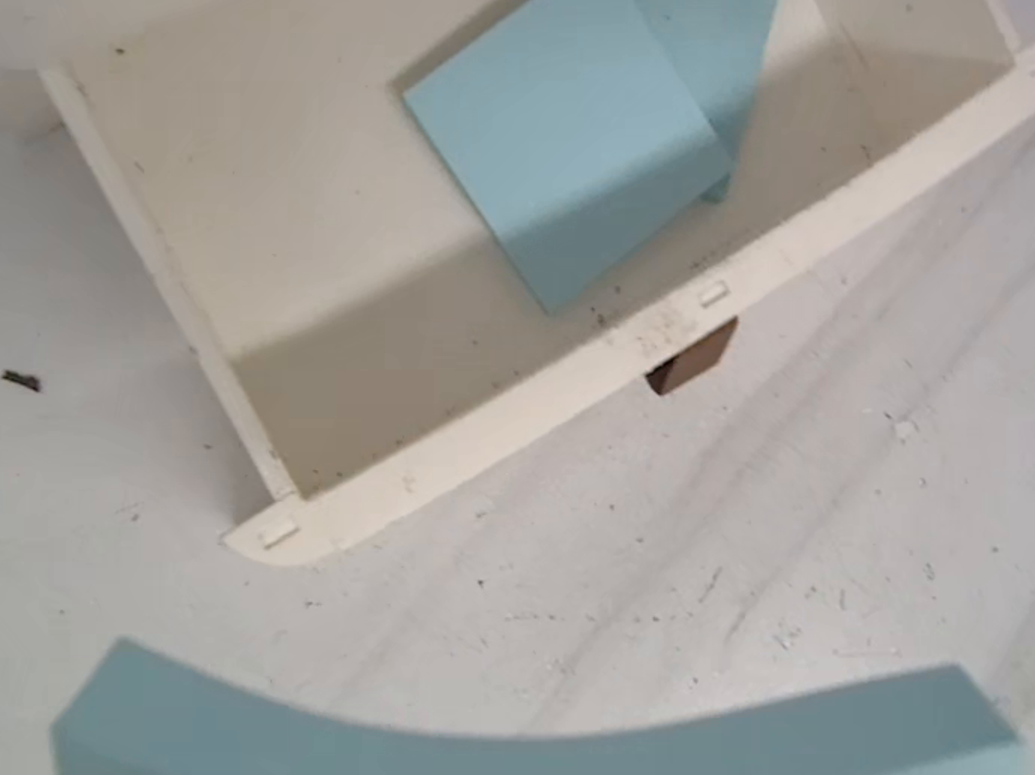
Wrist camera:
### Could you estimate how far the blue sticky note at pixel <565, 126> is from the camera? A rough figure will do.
32 cm

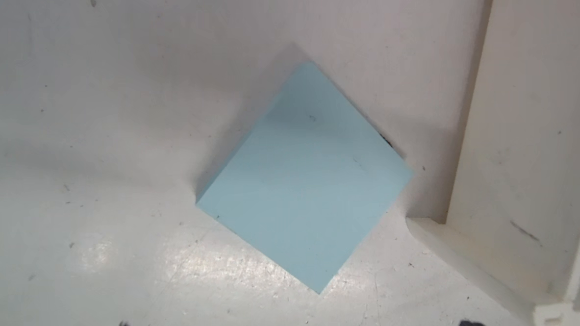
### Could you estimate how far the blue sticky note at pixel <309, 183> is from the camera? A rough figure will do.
15 cm

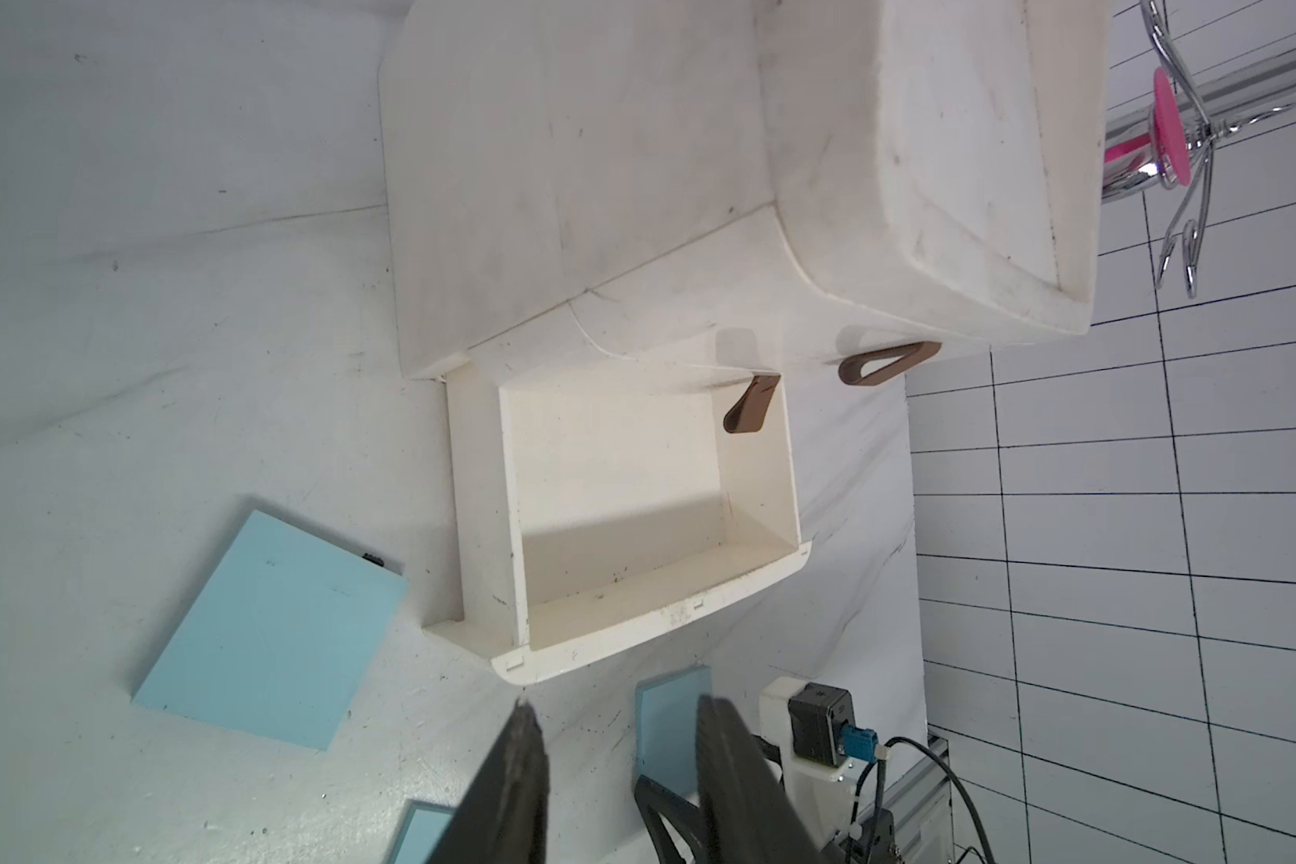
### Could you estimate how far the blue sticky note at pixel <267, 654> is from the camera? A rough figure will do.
23 cm

